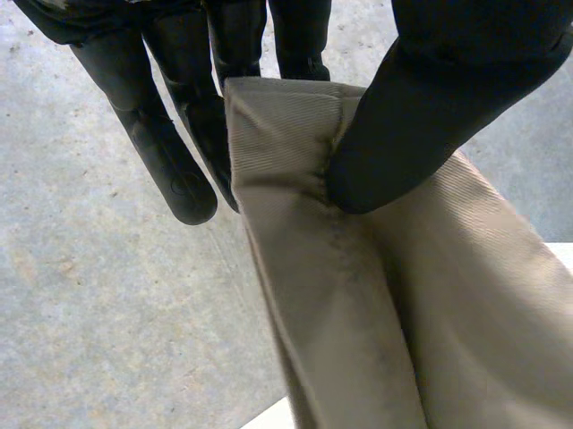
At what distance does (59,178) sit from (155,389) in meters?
0.402

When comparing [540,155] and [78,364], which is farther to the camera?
[540,155]

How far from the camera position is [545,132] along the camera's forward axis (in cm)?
102.7

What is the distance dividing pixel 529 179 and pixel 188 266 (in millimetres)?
967

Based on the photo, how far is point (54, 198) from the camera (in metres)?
0.587

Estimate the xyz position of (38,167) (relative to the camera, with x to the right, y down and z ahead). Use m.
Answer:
(-0.416, -0.084, 0.582)

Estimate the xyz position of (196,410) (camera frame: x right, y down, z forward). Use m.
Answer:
(-0.166, 0.354, 0.638)

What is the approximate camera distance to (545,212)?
1.015m

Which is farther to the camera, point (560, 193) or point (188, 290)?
point (560, 193)

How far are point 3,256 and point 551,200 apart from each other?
1.326 metres

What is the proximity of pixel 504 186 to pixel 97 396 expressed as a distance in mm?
1067

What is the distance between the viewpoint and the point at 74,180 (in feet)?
1.965

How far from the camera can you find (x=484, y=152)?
947mm

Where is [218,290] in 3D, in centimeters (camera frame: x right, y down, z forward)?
(-13.2, 13.9, 67.0)

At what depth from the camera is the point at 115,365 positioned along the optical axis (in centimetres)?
59.9

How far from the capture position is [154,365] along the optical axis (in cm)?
62.0

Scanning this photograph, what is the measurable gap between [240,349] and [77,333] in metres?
0.283

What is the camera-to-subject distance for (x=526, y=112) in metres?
1.003

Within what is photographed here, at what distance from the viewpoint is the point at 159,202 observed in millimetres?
645

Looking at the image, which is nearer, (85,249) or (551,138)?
(85,249)

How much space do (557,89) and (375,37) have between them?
2.089 feet
